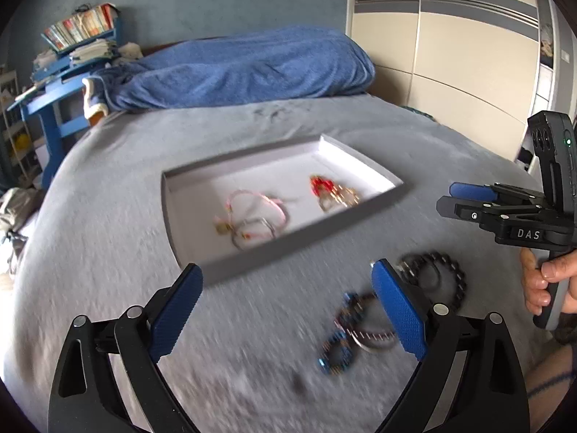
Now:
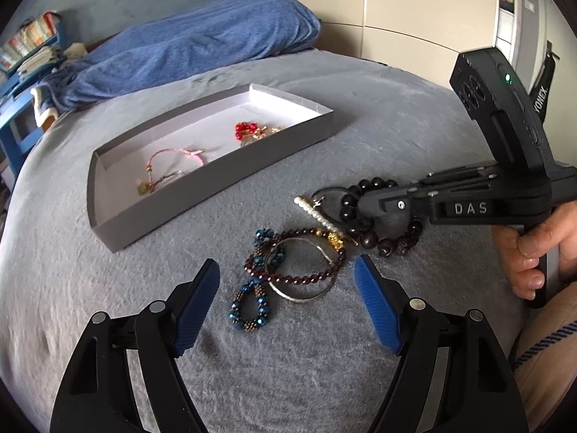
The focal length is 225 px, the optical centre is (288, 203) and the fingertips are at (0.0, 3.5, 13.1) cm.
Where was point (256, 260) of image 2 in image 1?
[344, 317]
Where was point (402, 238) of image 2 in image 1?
[451, 305]
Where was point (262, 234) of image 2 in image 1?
[349, 295]
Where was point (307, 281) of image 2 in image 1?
[380, 335]
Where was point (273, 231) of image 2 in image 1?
[356, 293]
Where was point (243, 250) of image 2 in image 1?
[329, 306]
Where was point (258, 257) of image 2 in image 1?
[346, 315]
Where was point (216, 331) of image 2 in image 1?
[304, 373]
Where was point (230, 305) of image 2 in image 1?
[319, 353]
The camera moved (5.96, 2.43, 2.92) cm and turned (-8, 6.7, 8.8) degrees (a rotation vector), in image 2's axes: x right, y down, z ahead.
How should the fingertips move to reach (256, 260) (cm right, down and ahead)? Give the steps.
Match in image 1: (344, 317)
Lens distortion: too large to triangulate
Depth ≈ 14.6 cm
Right of the camera = (x − centre x) × depth ÷ focal length = (256 − 288) × 14.6 ÷ 225 = -2.1 cm
Down from the camera = (y − centre y) × depth ÷ focal length = (260 − 203) × 14.6 ÷ 225 = 3.7 cm
From the fingertips = (right, down, depth) − fingertips = (-2.1, 3.7, 14.6) − (0.0, 3.5, 13.1) = (-2.1, 0.2, 1.5) cm
Would the fingertips close on that exact spot? maybe
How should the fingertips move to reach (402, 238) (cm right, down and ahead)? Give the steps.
Match in image 1: (451, 305)
Lens distortion: too large to triangulate
Depth ≈ 15.7 cm
Right of the camera ≈ 8.9 cm
Down from the camera ≈ 2.7 cm
From the fingertips = (right, down, depth) − fingertips = (8.9, 2.7, 15.7) − (0.0, 3.5, 13.1) = (8.9, -0.8, 2.6) cm
Would the fingertips close on that exact spot? no
